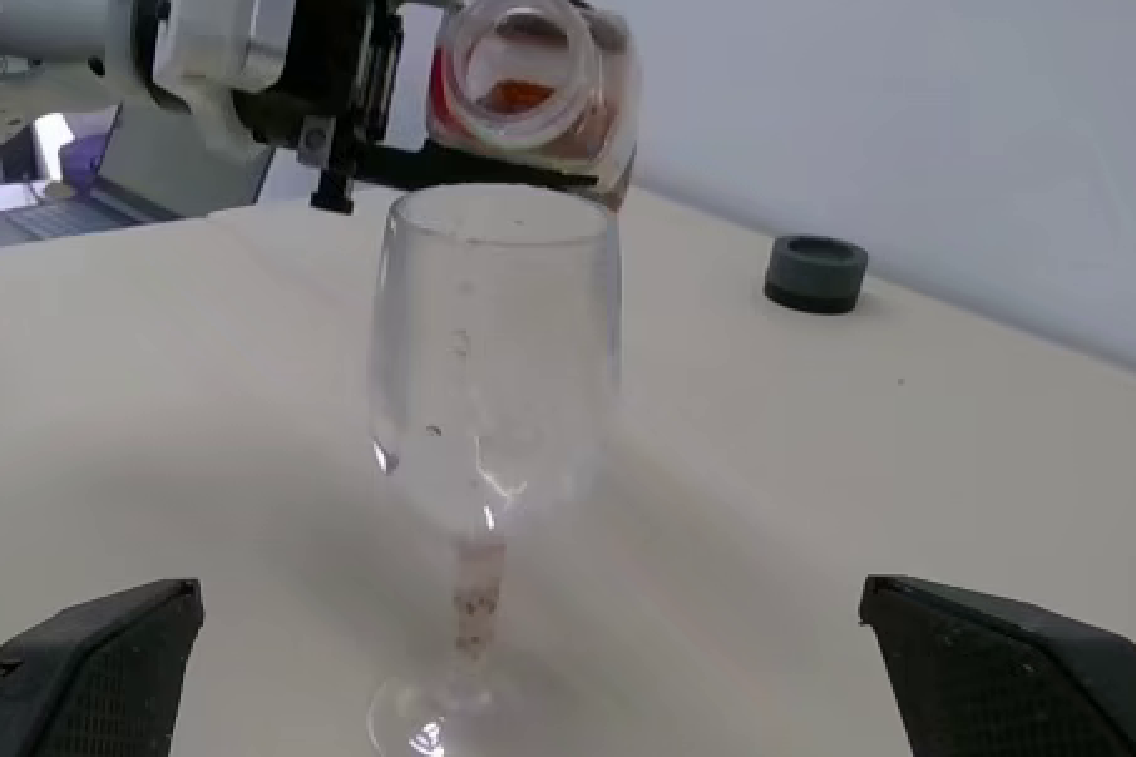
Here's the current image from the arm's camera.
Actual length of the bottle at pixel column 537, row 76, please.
2.4 inches
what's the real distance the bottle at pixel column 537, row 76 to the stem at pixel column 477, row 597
5.8 inches
